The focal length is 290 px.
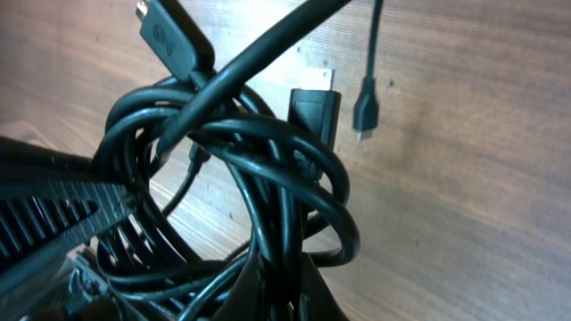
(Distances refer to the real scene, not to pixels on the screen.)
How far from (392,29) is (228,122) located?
0.784ft

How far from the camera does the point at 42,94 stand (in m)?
0.582

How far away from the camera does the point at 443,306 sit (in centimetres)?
27.1

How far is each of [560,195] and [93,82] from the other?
0.626m

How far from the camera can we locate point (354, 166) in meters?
0.295

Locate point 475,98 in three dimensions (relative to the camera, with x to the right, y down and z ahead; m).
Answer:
(0.161, -0.051, 0.240)

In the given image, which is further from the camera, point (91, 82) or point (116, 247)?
point (91, 82)

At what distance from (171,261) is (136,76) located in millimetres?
390

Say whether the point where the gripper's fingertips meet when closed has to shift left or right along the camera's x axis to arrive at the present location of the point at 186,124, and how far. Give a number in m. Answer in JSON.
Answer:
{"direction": "left", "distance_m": 0.029}

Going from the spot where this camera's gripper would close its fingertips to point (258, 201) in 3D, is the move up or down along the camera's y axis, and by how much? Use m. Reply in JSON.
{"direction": "up", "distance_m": 0.022}

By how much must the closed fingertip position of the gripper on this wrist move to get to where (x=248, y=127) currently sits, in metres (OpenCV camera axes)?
(-0.010, -0.044, -0.011)

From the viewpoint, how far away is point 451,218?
259mm

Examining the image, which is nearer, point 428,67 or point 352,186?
point 428,67

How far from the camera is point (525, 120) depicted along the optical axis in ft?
0.742

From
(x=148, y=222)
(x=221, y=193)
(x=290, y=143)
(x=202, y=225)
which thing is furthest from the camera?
(x=202, y=225)

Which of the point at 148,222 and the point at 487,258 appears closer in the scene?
the point at 148,222

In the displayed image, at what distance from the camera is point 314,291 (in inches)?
2.61

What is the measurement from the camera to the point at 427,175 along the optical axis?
10.40 inches

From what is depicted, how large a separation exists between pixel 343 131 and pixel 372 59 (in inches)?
2.91

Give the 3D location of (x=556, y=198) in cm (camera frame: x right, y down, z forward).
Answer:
(21.3, 3.0, 22.3)

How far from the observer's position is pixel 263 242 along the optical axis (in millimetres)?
89

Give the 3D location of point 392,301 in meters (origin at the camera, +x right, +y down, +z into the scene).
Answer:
(0.112, 0.145, 0.294)

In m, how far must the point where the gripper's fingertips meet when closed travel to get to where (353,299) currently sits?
0.259

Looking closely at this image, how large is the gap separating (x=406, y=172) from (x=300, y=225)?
0.705ft

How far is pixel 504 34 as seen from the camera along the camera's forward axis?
0.226m

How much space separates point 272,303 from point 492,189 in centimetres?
23.7

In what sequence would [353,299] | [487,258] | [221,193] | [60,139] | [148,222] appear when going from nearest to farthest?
[148,222]
[487,258]
[353,299]
[221,193]
[60,139]
